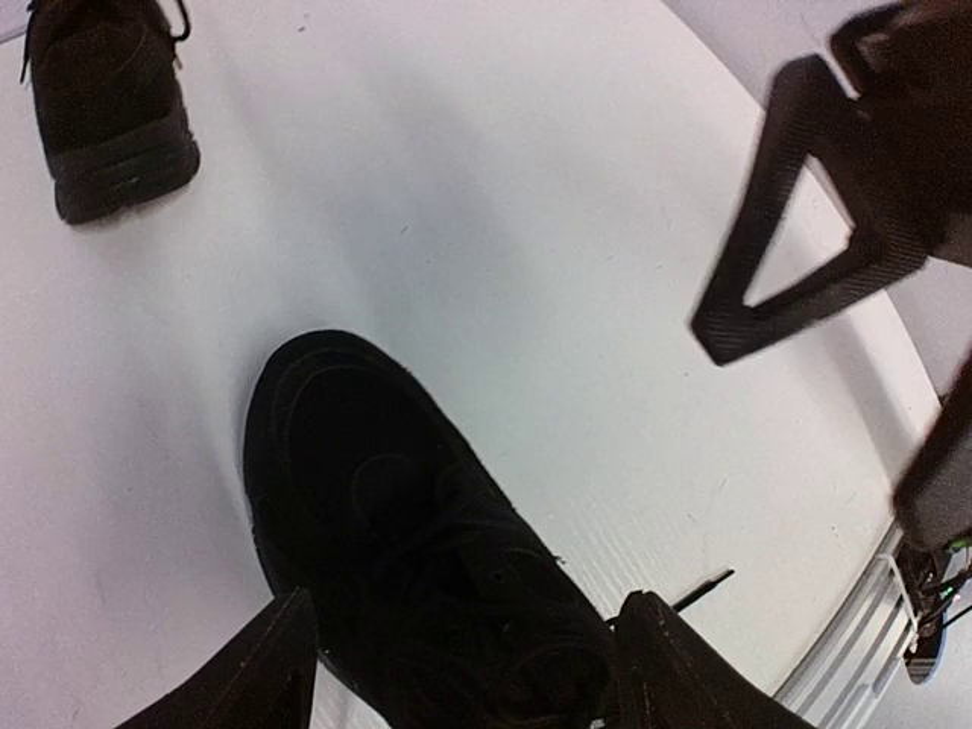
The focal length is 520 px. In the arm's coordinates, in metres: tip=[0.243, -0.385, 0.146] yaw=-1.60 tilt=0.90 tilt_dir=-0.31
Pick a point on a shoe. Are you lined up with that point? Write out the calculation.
Shoe: pixel (412, 549)
Where the gripper would land if lowered straight down: (403, 597)
Offset right in the image ≈ 0.002 m
Offset up in the image ≈ 0.016 m
Image right, in the arm's axes = (cos(yaw), sin(yaw)) = (cos(-1.60), sin(-1.60)) = (-0.029, -1.000)
Image up, in the arm's axes = (-sin(yaw), cos(yaw)) = (1.000, -0.029)
Move = offset right · image right + offset up · image up = 0.002 · (-0.029, -1.000) + 0.016 · (1.000, -0.029) = (0.016, -0.002) m
New position = tip + move = (0.243, -0.385) + (0.016, -0.002) = (0.259, -0.387) m
Length of the move = √(0.016² + (-0.002)²) = 0.016 m
Lined up (within 0.02 m)? 0.016 < 0.02, so yes
